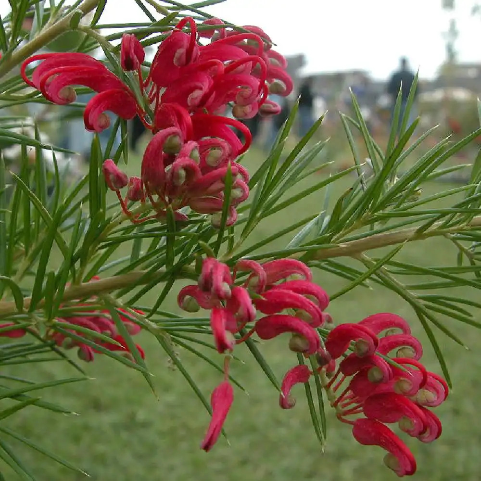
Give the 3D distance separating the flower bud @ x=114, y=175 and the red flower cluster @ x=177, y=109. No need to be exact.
~2 centimeters
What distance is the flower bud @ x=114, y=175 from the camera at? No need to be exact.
~24 centimeters
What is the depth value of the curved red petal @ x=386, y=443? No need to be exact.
~25 centimeters
